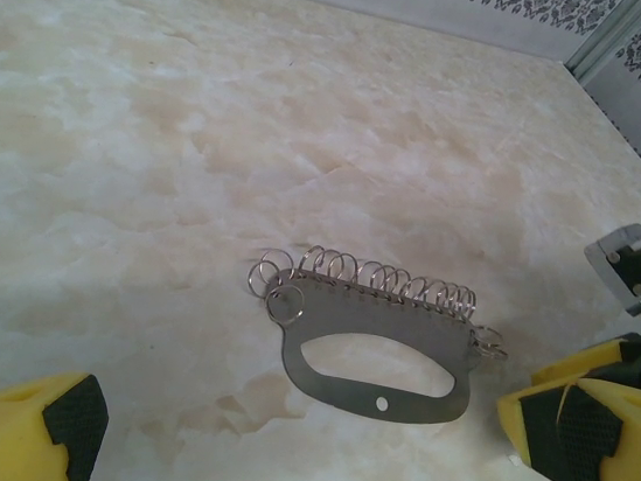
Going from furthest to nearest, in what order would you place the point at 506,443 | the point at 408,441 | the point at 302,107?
the point at 302,107 → the point at 506,443 → the point at 408,441

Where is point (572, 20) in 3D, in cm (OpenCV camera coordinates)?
(38.9, -33.9, 68.8)

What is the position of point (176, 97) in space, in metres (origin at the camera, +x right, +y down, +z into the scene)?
(-0.108, -0.108, 0.345)

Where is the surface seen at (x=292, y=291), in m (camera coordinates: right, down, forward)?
(-0.017, 0.031, 0.284)

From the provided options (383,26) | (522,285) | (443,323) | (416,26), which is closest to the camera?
(443,323)

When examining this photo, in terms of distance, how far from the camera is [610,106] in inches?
28.88

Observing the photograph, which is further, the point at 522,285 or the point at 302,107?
the point at 302,107

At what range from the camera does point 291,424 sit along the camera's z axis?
238mm

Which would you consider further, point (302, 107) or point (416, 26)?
point (416, 26)

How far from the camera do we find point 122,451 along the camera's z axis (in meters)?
0.204

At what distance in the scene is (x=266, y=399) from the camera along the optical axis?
24.1cm

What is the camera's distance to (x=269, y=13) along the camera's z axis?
0.465 meters

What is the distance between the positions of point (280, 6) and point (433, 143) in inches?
8.69

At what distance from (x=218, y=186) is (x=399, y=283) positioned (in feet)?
0.462

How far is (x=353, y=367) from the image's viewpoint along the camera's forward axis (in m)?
0.270

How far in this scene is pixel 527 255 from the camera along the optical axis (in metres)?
0.392

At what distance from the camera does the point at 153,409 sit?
0.717ft

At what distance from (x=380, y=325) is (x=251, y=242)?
0.098 m

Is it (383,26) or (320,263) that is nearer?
(320,263)

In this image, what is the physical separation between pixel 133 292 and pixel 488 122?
0.417 metres

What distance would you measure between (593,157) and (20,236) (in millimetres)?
595

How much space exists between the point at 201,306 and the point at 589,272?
1.137ft

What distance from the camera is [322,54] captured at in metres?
0.458
